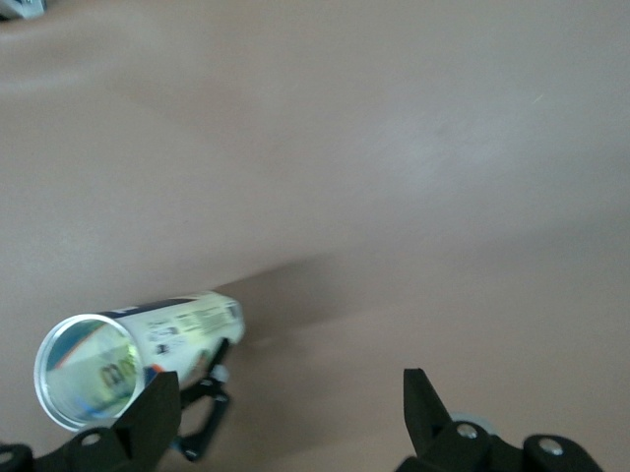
dist the tube at 149,335 to the point at 597,421 ... 51.4 cm
dist the point at 156,60 to the point at 158,358 ... 34.3 cm
dist the point at 537,222 to the point at 564,81 ... 16.2 cm
